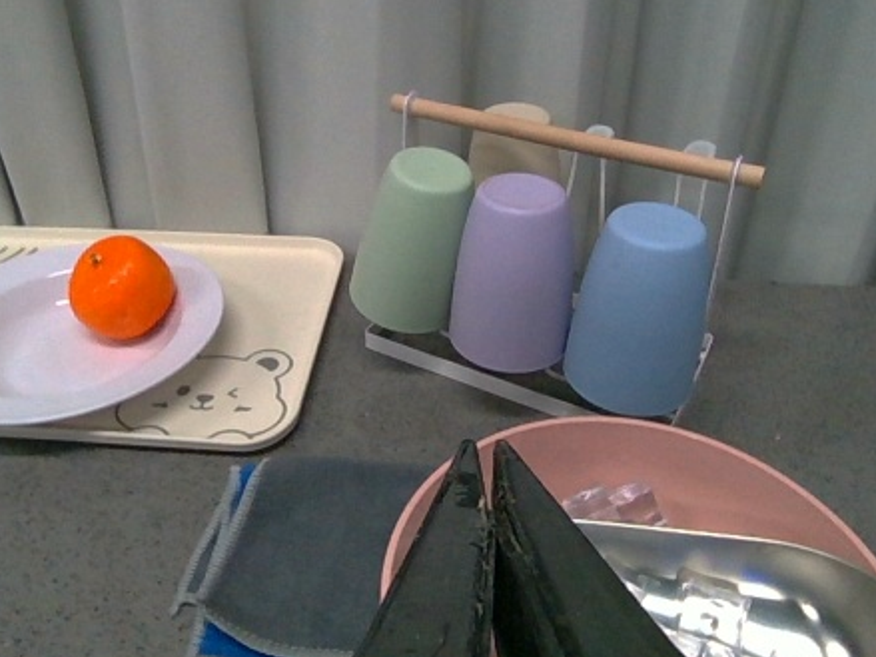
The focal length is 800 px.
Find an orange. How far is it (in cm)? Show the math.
Position in the image: (120, 282)
Endpoints: (83, 251), (157, 325)
Apparent span = sqrt((157 - 83)**2 + (325 - 251)**2) = 105 px
True span ~ 7.5 cm
Depth = focal length * true span / apparent span = 800 * 7.5 / 105 = 57.1 cm
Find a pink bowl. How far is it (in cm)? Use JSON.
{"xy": [709, 486], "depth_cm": 37.2}
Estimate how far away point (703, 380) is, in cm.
57.1
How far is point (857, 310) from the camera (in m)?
0.65
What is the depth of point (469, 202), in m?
0.49
